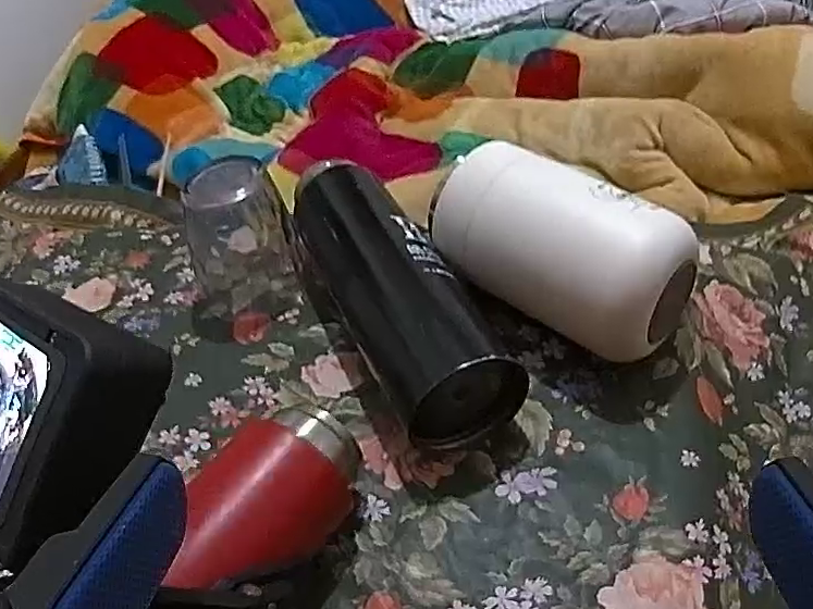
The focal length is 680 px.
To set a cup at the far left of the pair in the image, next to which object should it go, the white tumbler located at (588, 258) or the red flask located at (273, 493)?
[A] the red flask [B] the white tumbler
[A]

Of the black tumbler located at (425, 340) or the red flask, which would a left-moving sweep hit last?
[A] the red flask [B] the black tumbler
[A]

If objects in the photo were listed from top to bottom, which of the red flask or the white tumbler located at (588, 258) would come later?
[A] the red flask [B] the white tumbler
[A]

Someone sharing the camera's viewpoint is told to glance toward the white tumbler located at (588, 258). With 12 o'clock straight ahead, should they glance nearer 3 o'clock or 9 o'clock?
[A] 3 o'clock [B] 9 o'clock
[A]

